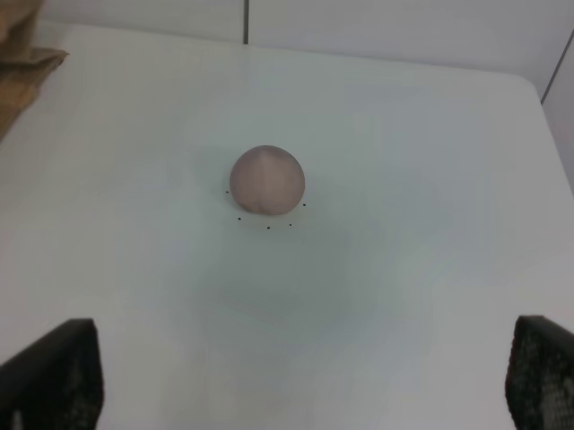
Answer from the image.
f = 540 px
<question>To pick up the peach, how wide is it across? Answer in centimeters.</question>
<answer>Approximately 7 centimetres.</answer>
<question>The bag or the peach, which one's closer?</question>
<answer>The peach.</answer>
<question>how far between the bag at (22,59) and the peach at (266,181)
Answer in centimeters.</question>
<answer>Approximately 32 centimetres.</answer>
